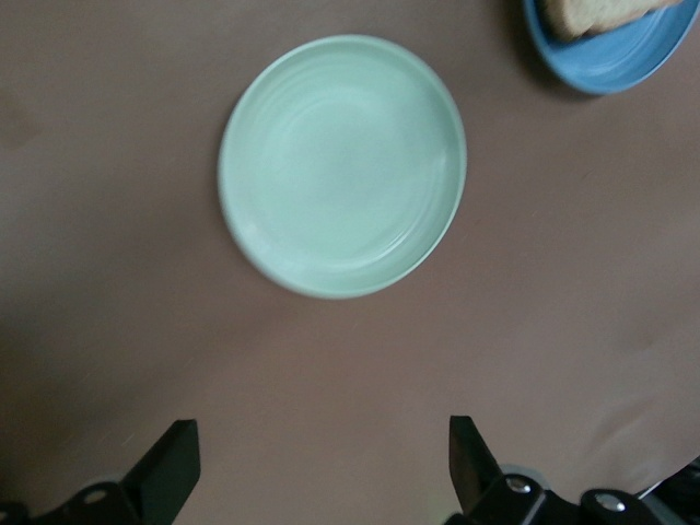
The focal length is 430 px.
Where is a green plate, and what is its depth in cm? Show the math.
Pixel: (342, 164)
Edge pixels: (249, 259), (434, 74)
Size in pixels = √((434 - 249)² + (259 - 74)²) = 262 px
Physical size ≈ 20.8 cm
Distance = focal length · physical size / size in pixels = 430 · 20.8 / 262 = 34.1 cm
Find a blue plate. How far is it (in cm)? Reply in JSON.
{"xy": [623, 55], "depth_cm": 39.5}
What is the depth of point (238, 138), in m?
0.310
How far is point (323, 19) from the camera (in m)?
0.313
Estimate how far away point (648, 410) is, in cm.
63.1
